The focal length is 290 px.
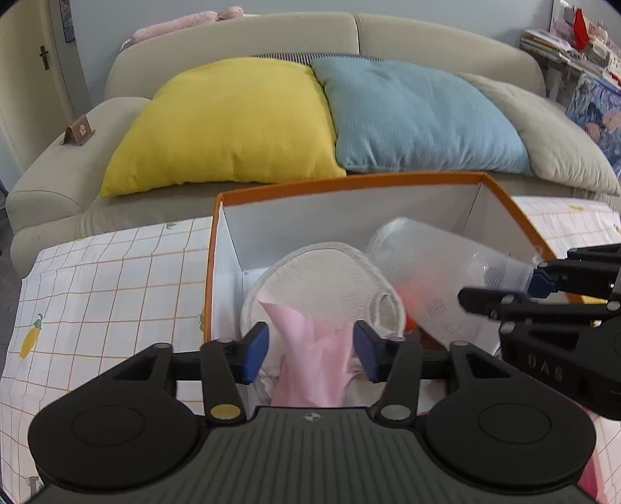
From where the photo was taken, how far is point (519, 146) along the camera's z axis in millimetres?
428

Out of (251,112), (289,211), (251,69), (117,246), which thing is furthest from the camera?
(251,69)

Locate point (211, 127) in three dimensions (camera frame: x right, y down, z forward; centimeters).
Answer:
(-15.2, -19.9, 38.9)

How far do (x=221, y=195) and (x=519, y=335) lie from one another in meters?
0.243

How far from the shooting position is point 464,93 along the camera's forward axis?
18.48 inches

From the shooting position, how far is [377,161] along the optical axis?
1.351 ft

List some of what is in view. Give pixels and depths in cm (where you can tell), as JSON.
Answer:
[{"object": "translucent plastic bag", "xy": [434, 267]}, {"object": "yellow cushion", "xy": [232, 120], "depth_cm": 39.2}, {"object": "blue cushion", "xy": [419, 116], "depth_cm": 41.4}, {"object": "pink cloth", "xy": [314, 365]}, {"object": "orange-rimmed white box", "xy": [349, 181], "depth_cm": 26.0}, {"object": "checked tablecloth", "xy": [108, 279], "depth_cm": 32.1}]

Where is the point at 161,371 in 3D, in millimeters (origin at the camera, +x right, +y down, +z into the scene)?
(-45, 34, 74)

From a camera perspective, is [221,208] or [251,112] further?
[251,112]

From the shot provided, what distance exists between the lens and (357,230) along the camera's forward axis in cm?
30.7

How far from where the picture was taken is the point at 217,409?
0.060 m

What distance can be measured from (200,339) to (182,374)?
204 mm

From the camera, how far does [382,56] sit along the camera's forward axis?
81.8 centimetres

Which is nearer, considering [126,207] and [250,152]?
[250,152]

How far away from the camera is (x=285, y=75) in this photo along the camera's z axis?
1.627 ft

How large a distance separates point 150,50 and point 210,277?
1087 millimetres

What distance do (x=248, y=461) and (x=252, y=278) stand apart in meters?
0.281

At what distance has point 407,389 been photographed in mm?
68
